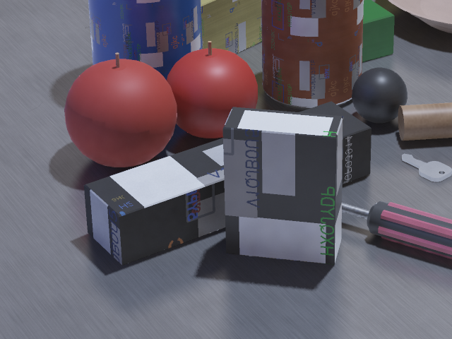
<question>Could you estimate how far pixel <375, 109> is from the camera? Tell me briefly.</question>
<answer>It's about 112.7 cm away.</answer>
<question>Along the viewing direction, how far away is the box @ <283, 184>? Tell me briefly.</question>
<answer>Around 97.3 cm.</answer>
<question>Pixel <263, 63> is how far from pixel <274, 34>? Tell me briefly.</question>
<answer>~3.5 cm</answer>
